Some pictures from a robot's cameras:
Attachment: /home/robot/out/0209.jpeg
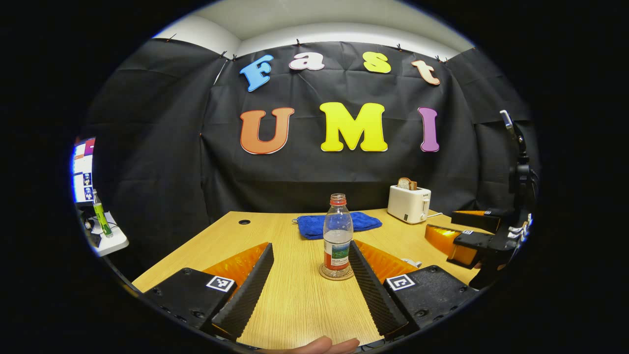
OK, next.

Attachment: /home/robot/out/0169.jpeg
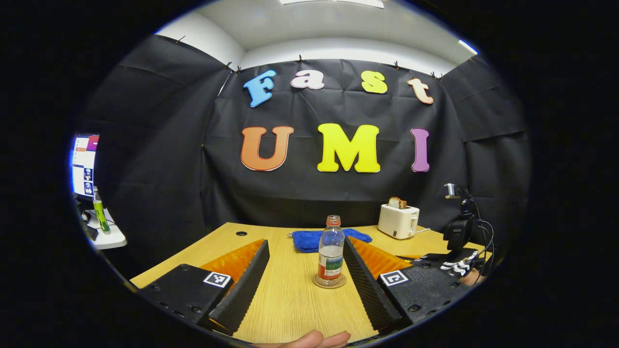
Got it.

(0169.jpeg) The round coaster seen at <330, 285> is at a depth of 26.4 cm.
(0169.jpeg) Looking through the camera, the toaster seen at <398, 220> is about 54.1 cm away.
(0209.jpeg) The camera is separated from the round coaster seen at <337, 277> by 25.9 cm.
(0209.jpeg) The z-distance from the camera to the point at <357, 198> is 71.2 cm.
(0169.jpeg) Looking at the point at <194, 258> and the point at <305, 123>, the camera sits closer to the point at <194, 258>.
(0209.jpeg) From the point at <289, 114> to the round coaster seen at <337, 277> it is 74.4 cm.
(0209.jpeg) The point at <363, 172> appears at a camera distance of 68.2 cm.
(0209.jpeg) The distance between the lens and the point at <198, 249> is 31.0 cm.
